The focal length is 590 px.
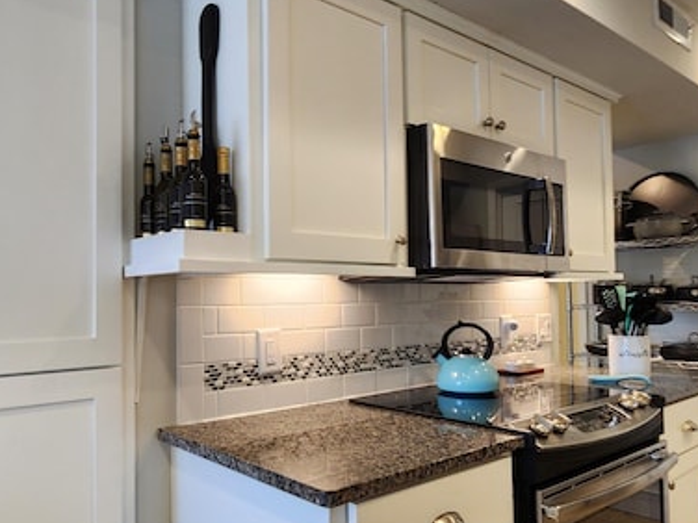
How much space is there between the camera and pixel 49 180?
1.33m

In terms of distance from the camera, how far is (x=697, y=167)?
3430 millimetres

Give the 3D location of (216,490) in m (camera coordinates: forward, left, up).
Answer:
(1.32, 0.30, -0.52)

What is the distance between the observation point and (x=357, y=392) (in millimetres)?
1968

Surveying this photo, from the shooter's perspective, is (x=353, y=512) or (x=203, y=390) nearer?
(x=353, y=512)

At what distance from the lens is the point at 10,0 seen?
1.30m

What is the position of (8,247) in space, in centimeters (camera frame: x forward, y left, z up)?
(126, 75, 3)

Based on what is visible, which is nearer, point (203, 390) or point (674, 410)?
point (203, 390)

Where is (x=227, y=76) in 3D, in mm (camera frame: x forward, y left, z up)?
(1455, 301, 451)

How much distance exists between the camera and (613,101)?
2.68 m

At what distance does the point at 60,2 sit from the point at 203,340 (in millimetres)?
891

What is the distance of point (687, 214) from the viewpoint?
334cm

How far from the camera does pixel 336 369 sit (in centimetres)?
191

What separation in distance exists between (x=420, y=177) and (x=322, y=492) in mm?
989

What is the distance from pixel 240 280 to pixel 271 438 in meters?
0.47

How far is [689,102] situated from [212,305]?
7.94 feet

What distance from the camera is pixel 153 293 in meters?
1.49

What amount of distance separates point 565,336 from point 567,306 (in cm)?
17

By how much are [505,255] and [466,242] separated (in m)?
0.19

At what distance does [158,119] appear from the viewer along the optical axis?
1561 mm

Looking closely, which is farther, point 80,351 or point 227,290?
point 227,290

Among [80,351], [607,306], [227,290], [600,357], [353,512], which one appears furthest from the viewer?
[600,357]

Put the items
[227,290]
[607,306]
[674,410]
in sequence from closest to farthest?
[227,290] < [674,410] < [607,306]
